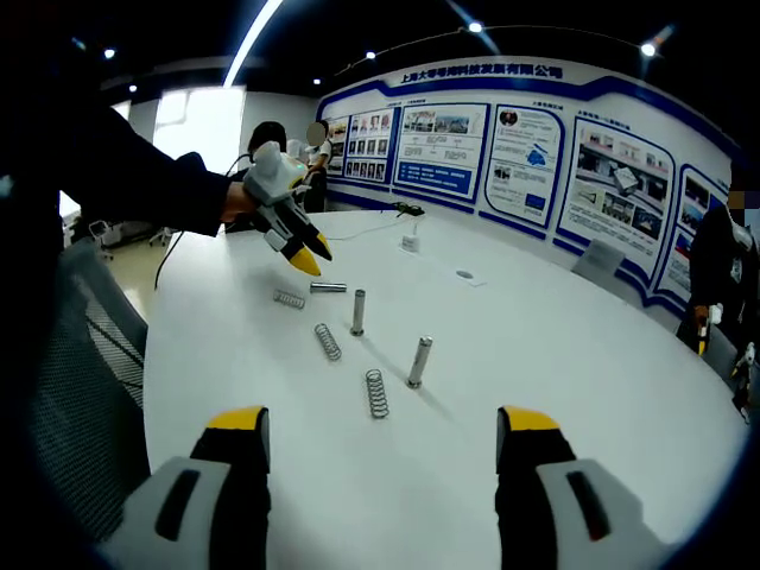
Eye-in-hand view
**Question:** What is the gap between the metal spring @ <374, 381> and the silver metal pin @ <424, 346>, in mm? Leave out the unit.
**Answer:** 26

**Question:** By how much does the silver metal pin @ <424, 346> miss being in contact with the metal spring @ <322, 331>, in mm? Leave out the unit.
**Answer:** 73

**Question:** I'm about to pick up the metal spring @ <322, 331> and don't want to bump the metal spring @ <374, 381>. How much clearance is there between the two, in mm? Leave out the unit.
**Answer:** 36

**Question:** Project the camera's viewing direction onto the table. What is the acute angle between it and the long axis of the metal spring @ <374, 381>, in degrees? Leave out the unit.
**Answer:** 11

